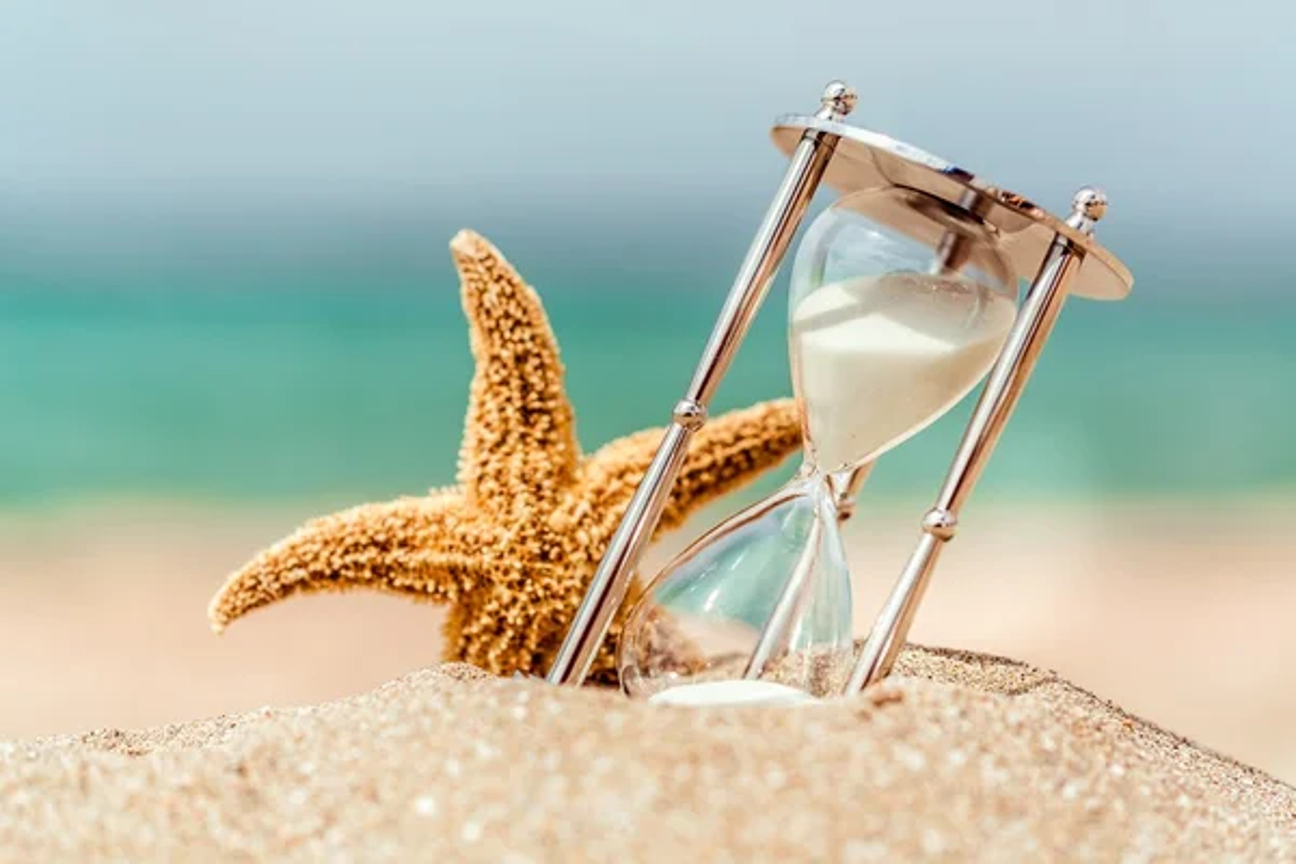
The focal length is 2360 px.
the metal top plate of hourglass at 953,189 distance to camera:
43.8 cm
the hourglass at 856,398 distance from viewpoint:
44.3 cm
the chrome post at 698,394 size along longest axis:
13.0 cm
